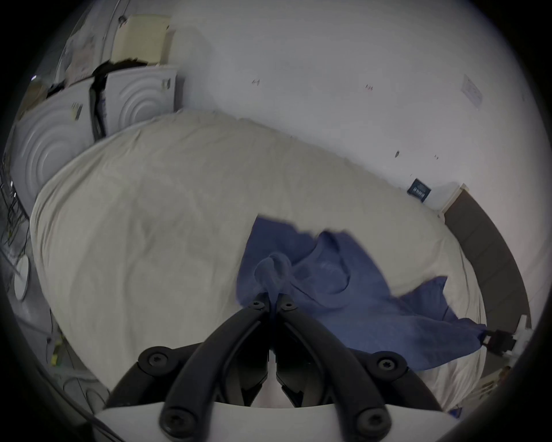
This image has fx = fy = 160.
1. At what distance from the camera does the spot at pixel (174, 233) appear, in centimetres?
approx. 23.5 centimetres
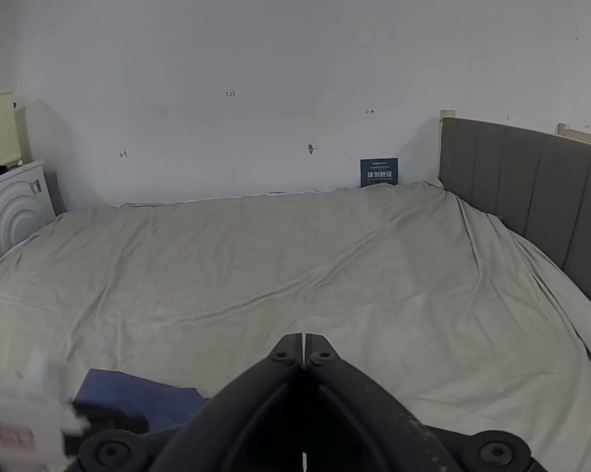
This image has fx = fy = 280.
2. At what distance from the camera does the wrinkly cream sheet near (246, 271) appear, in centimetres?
approx. 63.4 centimetres
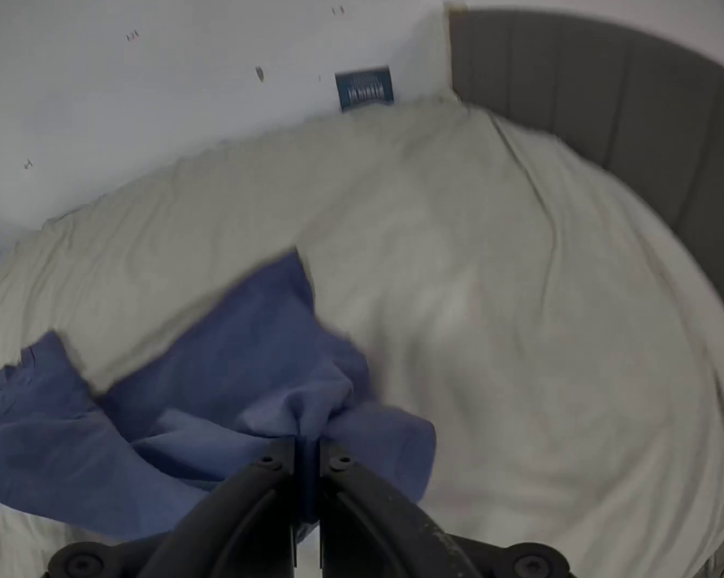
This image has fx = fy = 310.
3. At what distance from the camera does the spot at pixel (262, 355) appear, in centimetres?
approx. 26.2 centimetres
